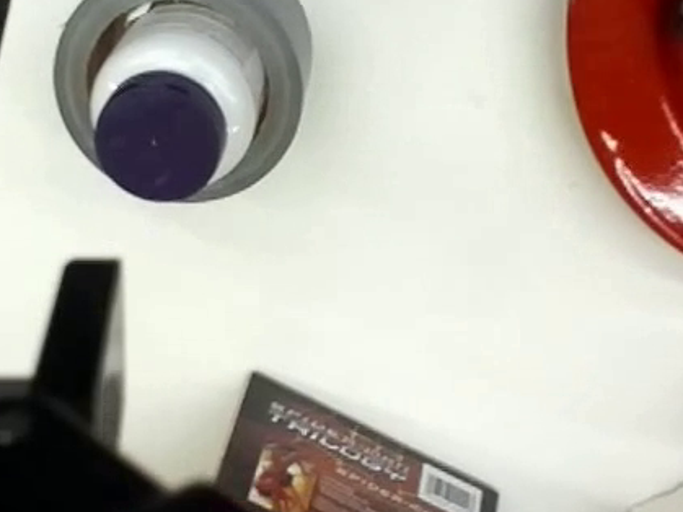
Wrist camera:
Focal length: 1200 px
- Length of the straight line joining the white container at pixel (188, 59) and the dark flat case at pixel (354, 486)?
- 253 mm
- What is the depth value of the white container at pixel (188, 59)?
- 429 mm
- I need the actual distance from point (390, 7) to point (72, 119), not the on-screen one.
- 142 mm
- From the camera, how far is the dark flat case at pixel (354, 486)?
- 593 mm
